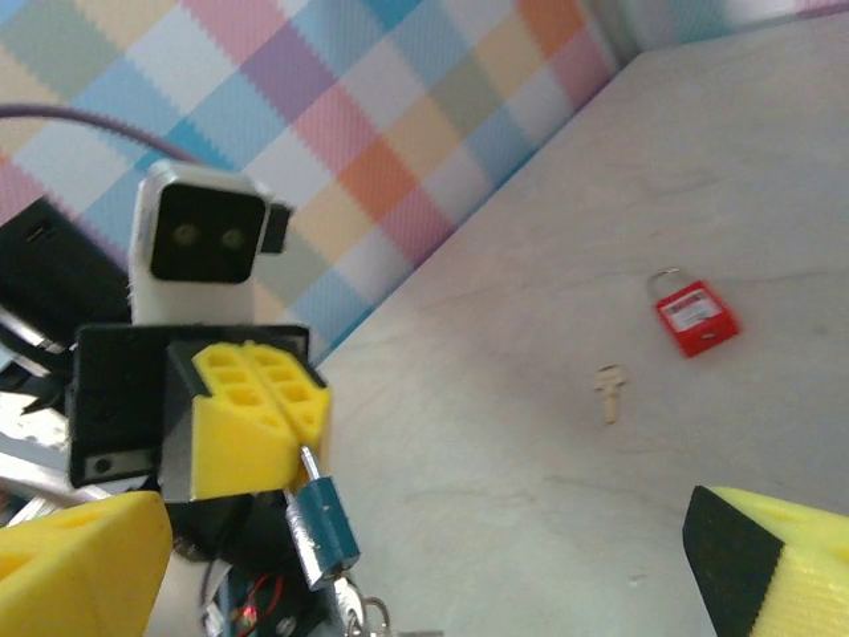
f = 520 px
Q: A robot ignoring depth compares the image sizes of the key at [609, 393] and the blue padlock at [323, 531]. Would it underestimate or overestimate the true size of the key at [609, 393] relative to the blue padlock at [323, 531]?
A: underestimate
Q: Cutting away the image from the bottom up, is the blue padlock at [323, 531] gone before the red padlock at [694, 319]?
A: yes
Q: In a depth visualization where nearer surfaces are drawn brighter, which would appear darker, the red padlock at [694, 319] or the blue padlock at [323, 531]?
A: the red padlock
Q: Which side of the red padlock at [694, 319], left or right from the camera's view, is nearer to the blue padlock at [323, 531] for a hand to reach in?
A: left
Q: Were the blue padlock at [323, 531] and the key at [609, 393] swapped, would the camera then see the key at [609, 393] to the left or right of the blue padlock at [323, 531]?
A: left
